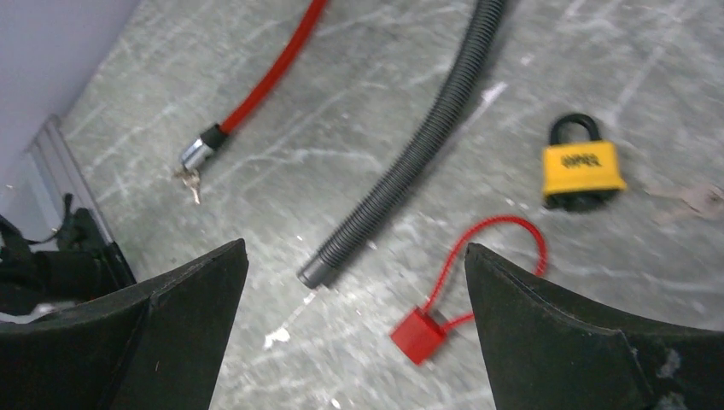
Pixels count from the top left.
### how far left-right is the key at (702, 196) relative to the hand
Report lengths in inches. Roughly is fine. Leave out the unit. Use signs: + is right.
9

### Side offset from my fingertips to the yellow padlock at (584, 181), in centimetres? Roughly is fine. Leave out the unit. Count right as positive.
15

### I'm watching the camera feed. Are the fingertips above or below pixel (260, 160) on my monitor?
below

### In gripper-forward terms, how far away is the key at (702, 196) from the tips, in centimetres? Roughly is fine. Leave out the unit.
8

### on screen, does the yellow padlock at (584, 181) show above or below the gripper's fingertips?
above

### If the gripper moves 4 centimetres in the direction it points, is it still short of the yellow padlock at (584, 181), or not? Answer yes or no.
yes

